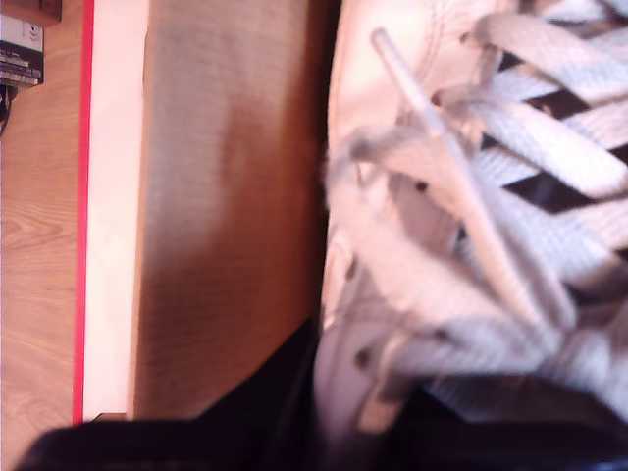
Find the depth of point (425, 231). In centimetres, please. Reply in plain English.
About 9.6 centimetres.
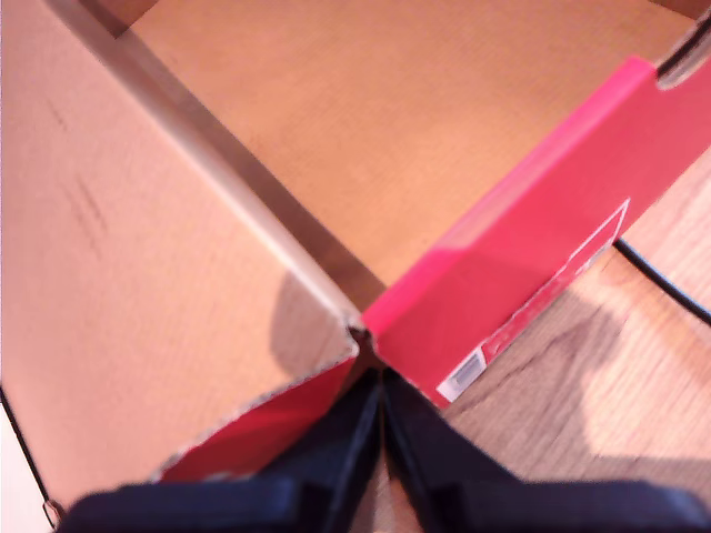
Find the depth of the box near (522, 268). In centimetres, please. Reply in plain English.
About 13.8 centimetres.
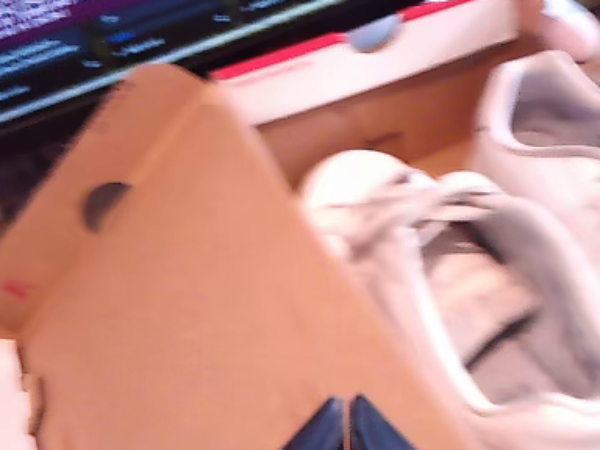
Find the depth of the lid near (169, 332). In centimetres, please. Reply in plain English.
About 33.2 centimetres.
